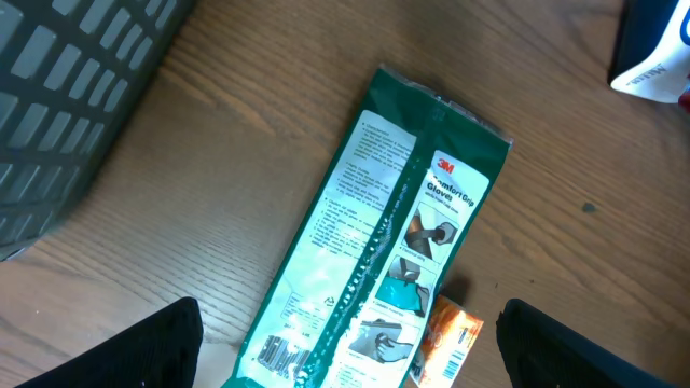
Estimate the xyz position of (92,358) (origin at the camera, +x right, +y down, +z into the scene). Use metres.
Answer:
(-0.047, 0.030, 0.064)

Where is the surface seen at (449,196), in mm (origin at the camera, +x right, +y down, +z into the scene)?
(85, 2, 295)

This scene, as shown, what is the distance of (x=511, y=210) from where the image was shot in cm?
34.6

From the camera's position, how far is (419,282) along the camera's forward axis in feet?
0.946

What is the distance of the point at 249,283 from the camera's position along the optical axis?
315 mm

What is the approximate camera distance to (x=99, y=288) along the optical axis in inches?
11.83

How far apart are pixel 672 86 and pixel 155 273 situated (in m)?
0.513

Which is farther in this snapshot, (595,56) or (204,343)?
(595,56)

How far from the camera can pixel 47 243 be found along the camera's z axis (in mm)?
296

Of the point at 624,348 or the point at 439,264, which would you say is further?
the point at 624,348

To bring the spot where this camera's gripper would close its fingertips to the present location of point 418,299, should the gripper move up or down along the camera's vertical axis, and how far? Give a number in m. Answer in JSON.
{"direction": "down", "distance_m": 0.053}

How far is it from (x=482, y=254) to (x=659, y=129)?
0.239 metres

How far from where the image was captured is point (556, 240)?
352 millimetres

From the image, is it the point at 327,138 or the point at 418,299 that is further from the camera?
the point at 327,138

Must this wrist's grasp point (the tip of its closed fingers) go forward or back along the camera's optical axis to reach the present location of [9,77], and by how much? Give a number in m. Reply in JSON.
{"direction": "forward", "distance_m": 0.063}

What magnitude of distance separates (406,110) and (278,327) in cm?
20.5

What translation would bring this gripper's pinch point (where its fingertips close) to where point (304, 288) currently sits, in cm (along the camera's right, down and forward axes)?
(-3.3, 4.1, 18.3)

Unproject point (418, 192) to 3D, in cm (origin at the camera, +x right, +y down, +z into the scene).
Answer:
(5.8, -0.2, 28.7)

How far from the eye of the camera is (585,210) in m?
0.357

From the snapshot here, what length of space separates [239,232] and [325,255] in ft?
0.288

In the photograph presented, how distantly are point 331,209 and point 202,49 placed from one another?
187mm

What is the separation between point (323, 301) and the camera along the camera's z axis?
27.8 cm

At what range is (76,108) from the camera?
0.215 meters

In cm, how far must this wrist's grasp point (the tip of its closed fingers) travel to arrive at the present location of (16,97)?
19.2

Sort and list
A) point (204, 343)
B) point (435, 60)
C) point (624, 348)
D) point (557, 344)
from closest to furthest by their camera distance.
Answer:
1. point (557, 344)
2. point (204, 343)
3. point (435, 60)
4. point (624, 348)

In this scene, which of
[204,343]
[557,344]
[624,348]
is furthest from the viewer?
[624,348]

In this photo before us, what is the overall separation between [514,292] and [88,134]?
38.9 cm
